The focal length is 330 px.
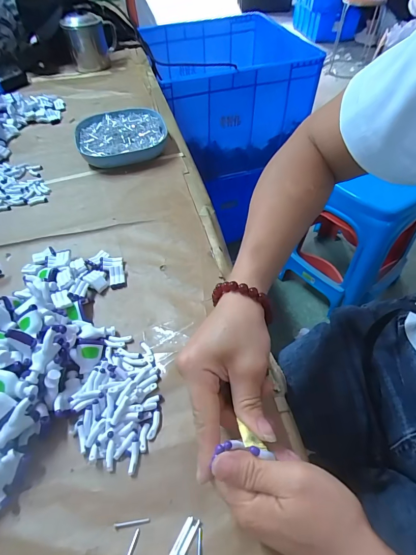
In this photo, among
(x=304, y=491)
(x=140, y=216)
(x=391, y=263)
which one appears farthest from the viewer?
(x=391, y=263)

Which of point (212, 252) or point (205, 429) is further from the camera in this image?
point (212, 252)

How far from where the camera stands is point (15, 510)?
24.9 cm

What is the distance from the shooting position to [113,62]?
3.060 feet

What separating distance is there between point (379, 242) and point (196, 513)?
91.9cm

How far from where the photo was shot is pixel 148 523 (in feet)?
0.780

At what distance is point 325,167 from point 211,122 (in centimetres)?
87.1

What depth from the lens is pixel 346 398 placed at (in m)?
0.341

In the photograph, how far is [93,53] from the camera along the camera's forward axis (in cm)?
91.3

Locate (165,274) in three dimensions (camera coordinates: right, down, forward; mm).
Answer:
(-50, -3, 381)

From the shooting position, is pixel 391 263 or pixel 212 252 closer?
pixel 212 252

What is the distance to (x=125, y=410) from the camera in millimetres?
275

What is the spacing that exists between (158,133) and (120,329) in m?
0.378

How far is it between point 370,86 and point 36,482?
40.5cm

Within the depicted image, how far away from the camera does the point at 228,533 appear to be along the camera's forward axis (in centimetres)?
23.2

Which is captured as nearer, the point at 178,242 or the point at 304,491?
the point at 304,491

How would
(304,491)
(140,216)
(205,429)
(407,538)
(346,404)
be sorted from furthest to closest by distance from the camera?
(140,216)
(346,404)
(407,538)
(205,429)
(304,491)

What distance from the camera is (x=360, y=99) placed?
255 millimetres

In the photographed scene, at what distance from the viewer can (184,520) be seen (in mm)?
237

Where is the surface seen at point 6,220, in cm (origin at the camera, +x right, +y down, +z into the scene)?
(-28.8, -8.1, 46.6)

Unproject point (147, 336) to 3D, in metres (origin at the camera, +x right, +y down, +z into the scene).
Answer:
(-0.062, 0.061, 0.337)

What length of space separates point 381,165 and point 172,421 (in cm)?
27.7

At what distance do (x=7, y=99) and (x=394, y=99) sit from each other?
78.9 cm
